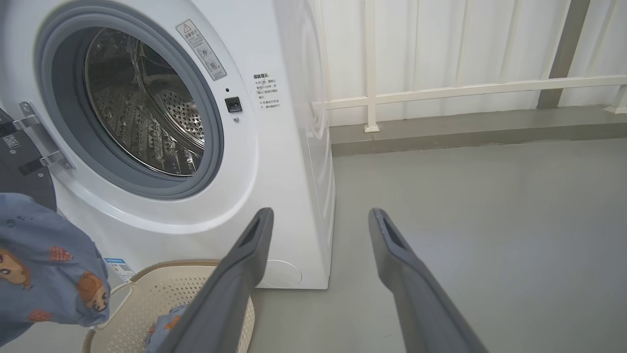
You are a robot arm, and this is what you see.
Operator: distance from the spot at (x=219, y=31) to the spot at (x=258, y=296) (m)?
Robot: I'd say 0.550 m.
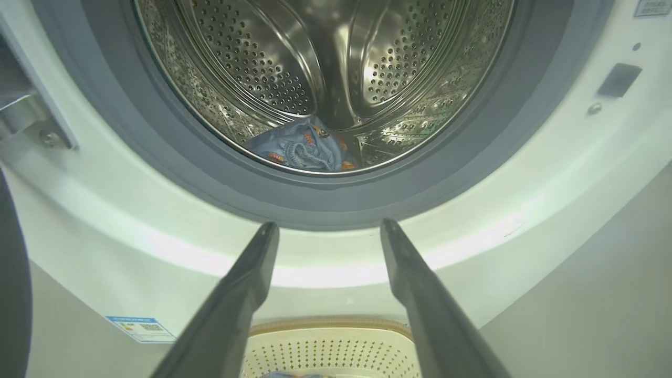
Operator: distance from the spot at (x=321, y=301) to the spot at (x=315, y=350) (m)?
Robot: I'd say 0.110 m.
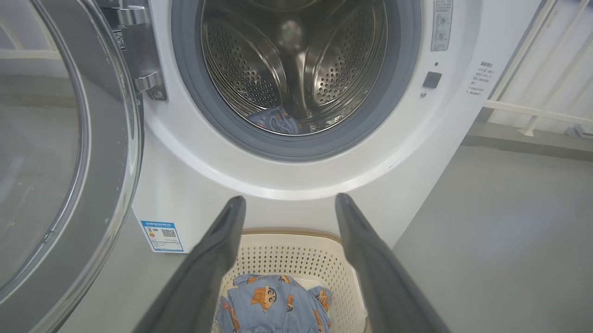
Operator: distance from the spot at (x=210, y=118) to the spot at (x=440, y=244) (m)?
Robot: I'd say 0.708 m.
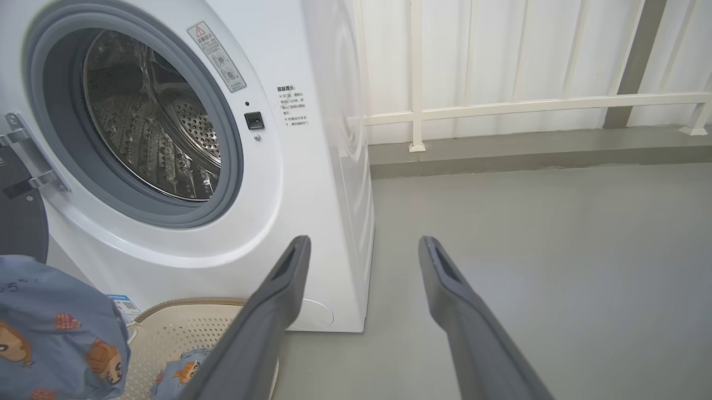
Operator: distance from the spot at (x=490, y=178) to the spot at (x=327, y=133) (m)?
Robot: I'd say 0.929 m.
